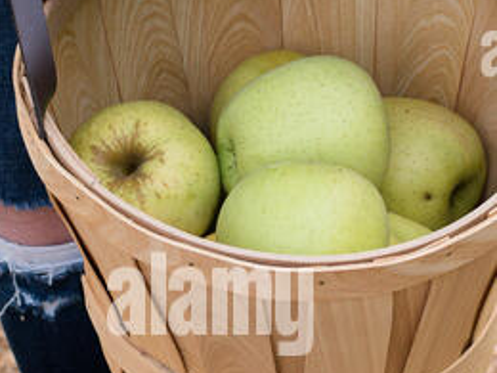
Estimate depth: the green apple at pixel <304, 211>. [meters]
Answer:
0.765 metres
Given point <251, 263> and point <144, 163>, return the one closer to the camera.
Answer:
point <251, 263>
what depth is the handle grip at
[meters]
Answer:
0.709 metres
